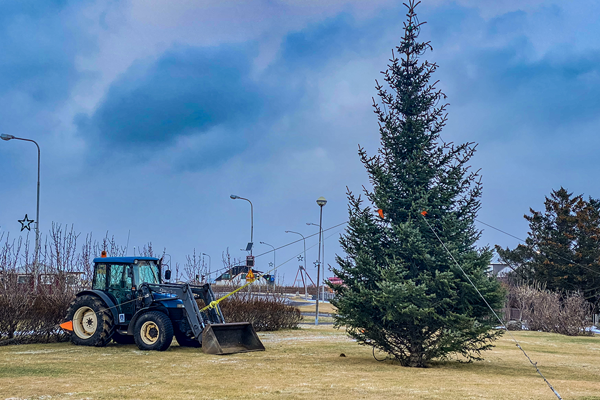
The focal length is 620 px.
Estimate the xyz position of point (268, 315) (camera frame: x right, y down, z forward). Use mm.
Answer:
(-1322, 4920, 26581)

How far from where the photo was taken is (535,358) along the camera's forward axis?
18608mm

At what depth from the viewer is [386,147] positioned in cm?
1588

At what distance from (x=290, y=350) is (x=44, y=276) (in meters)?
12.9

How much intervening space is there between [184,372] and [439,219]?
22.3 feet

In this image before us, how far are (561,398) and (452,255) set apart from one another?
14.9 ft

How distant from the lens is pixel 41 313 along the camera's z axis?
1867 cm

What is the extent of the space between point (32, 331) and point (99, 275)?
2.59 metres

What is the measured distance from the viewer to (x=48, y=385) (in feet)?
35.9

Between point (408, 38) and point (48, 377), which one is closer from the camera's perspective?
point (48, 377)

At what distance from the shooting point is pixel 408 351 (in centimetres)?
1540

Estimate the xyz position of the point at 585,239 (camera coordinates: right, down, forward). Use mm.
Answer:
(20647, 2884, 45105)

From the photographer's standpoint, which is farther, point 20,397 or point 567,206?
point 567,206

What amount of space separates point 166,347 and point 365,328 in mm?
5584

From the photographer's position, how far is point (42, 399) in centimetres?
961

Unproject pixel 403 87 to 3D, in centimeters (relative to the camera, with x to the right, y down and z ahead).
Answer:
(268, -289, 1607)

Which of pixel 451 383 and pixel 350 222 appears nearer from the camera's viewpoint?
pixel 451 383

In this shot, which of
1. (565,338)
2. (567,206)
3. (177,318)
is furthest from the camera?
(567,206)

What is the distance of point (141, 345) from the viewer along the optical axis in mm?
17166

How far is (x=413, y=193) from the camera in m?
15.2

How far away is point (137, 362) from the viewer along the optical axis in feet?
48.1

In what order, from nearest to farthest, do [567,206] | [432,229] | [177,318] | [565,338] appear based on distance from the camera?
1. [432,229]
2. [177,318]
3. [565,338]
4. [567,206]

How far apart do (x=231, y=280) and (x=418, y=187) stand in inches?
737
